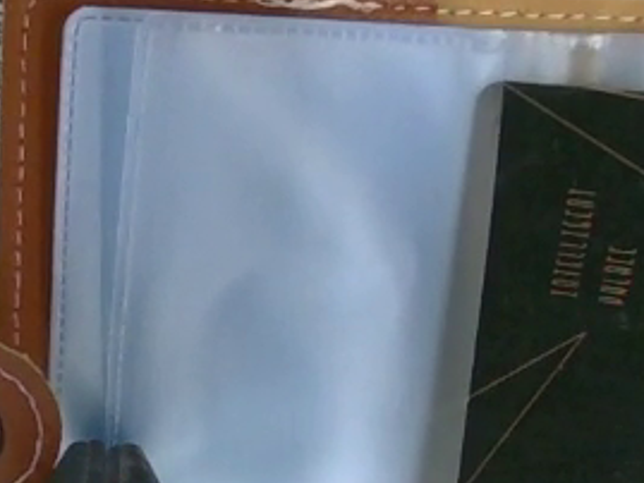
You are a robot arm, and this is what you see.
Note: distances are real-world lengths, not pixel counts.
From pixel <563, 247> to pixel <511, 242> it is 0.3 in.
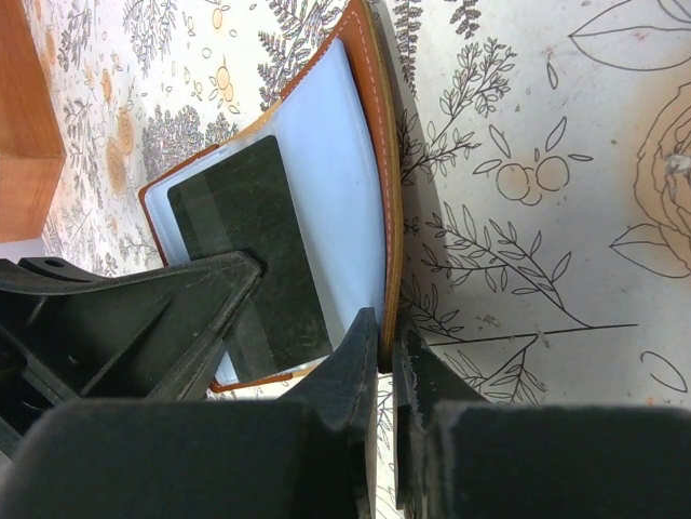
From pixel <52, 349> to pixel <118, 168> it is 7.5 in.
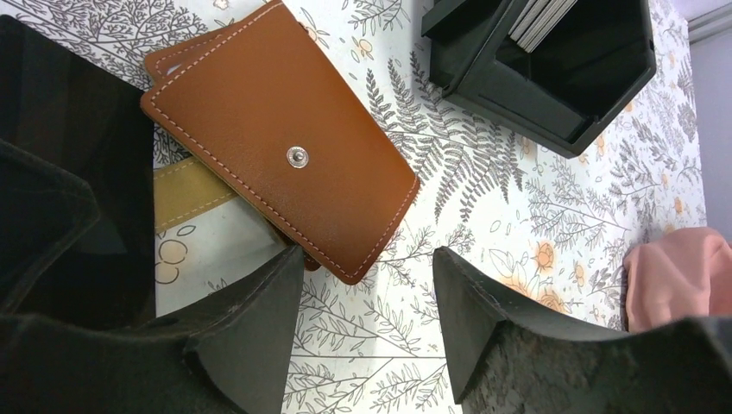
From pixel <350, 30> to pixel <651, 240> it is 14.0 in.
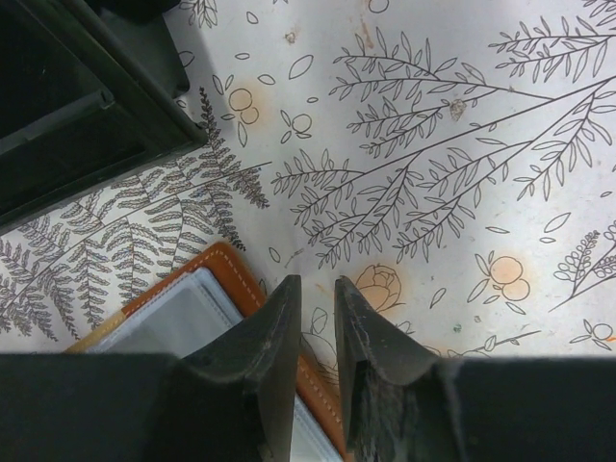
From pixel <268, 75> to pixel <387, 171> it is 2.1 in.
